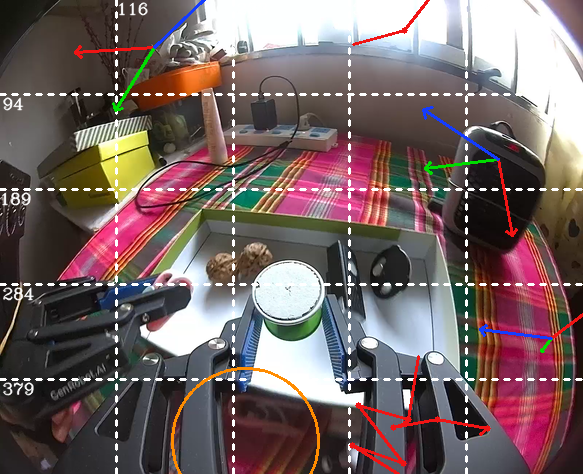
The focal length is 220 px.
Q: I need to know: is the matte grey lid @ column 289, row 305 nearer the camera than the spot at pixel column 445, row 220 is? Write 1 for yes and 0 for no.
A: 1
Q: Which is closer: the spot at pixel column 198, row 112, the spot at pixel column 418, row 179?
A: The spot at pixel column 418, row 179
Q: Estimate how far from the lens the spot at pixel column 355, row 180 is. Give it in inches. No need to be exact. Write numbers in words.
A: Twelve inches
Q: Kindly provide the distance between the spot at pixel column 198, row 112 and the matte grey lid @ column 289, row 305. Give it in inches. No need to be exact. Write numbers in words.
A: Twenty-three inches
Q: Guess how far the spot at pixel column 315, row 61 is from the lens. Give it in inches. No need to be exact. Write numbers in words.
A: Sixteen inches
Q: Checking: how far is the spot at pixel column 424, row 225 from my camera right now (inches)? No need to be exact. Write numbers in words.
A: Nine inches
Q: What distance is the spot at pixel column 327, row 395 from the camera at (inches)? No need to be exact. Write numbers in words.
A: Five inches
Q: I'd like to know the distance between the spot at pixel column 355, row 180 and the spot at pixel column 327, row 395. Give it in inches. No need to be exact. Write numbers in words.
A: Eleven inches
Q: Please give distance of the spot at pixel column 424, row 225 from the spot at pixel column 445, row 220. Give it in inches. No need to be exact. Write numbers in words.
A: One inch
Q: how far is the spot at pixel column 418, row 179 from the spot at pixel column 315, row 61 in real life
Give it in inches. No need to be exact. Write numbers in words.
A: Fifteen inches
